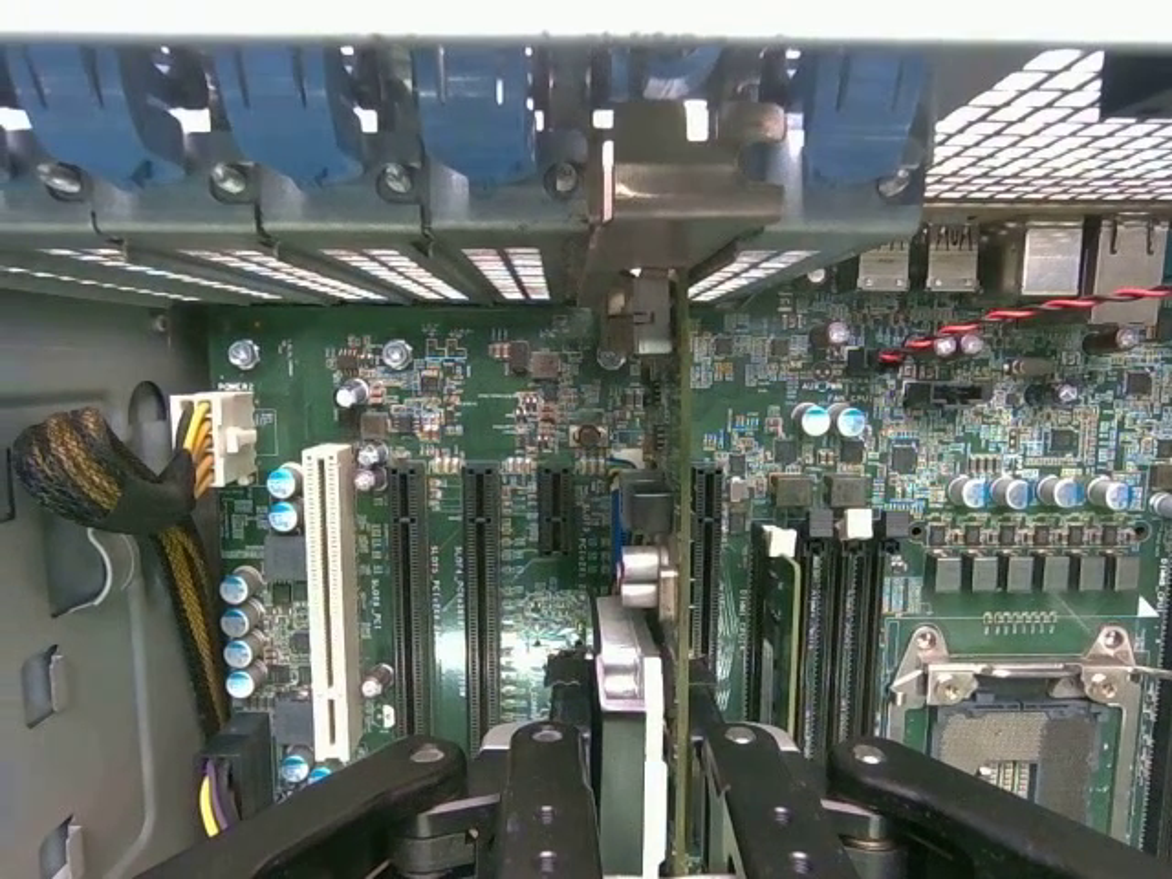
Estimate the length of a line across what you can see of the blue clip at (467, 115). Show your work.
True size ≈ 1.1 cm
Opposite edges: (422, 119), (529, 111)
Size in pixels = sqrt((529 - 422)^2 + (119 - 111)^2) = 107 px
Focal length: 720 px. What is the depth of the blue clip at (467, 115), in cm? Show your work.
Depth = focal length * true size / size in pixels = 720 * 1.1 / 107 = 7.4 cm
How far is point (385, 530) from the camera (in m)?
0.202
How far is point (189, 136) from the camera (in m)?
0.084
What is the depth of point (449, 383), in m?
0.198
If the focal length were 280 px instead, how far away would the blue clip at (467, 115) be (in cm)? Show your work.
Depth = focal length * true size / size in pixels = 280 * 1.1 / 107 = 2.9 cm
